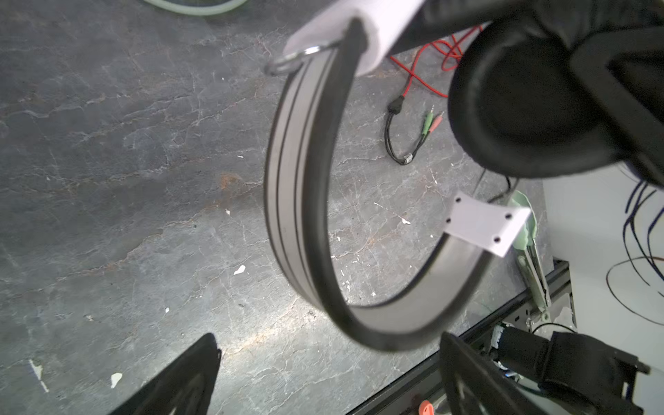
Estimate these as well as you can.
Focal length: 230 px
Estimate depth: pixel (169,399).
It's roughly 6.7 centimeters from the lens.
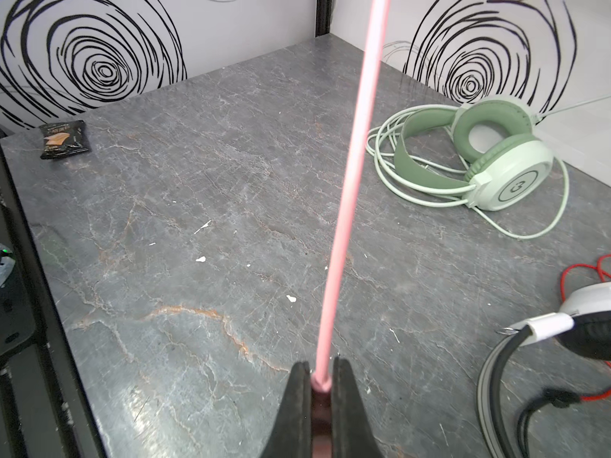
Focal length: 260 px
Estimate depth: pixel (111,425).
It's roughly 22.6 centimeters from the lens.
